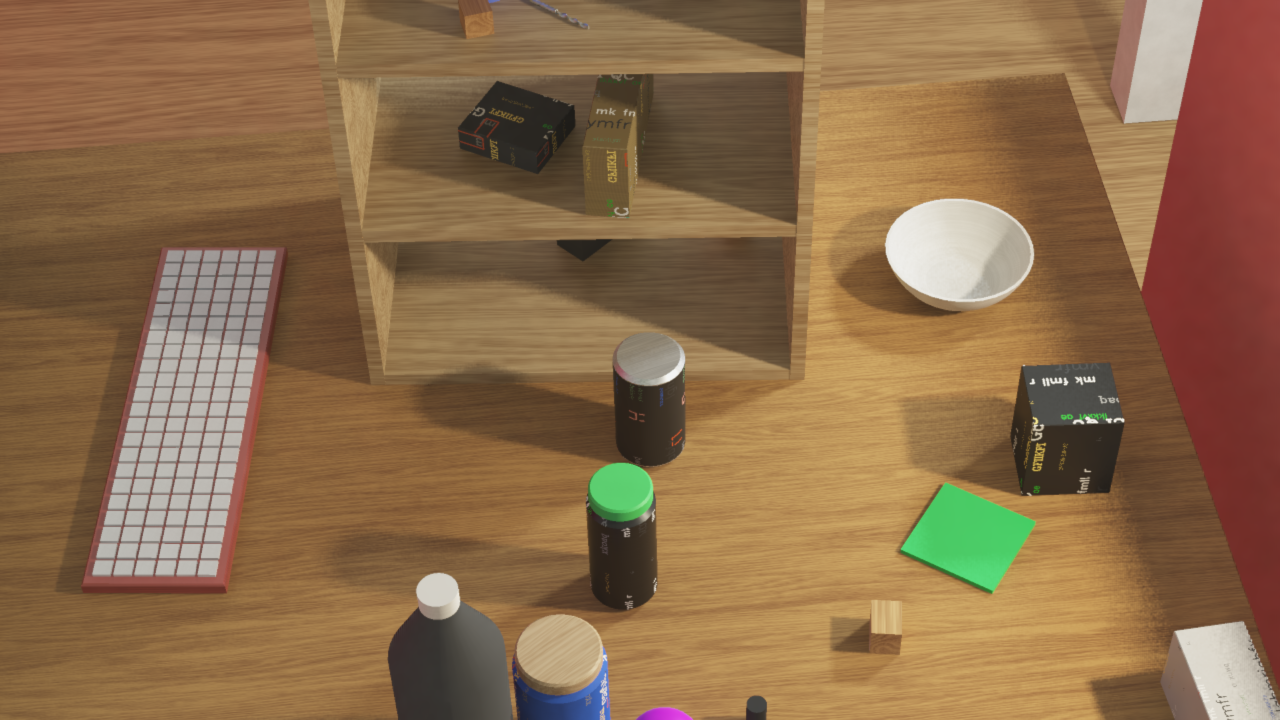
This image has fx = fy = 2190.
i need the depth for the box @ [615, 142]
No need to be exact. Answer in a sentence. I'd estimate 6 feet.
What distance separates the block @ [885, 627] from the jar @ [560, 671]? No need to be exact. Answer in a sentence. The distance is about 1 foot.
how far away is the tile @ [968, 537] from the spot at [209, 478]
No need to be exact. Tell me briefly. Estimated: 2 feet.
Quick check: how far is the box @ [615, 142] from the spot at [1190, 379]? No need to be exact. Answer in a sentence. They're about 3 feet apart.
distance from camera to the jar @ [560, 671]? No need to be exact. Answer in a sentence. That's 6 feet.
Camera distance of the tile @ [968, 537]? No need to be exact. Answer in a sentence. Its depth is about 7 feet.
